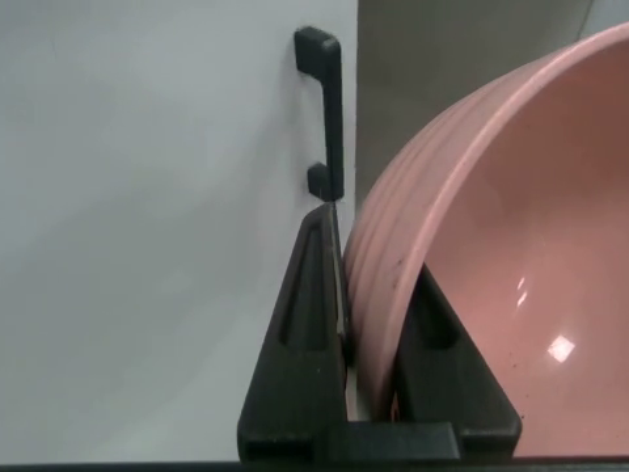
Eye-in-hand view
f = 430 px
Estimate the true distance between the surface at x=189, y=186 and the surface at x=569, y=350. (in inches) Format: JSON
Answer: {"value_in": 6.8}
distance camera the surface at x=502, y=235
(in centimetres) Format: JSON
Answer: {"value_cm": 15.3}
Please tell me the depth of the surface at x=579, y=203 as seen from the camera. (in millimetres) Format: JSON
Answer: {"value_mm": 146}
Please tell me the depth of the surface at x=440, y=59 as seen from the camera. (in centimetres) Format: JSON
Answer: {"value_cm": 62.7}
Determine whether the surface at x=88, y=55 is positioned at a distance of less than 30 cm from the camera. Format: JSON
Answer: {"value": true}
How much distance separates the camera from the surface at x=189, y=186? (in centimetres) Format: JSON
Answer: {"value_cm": 19.5}
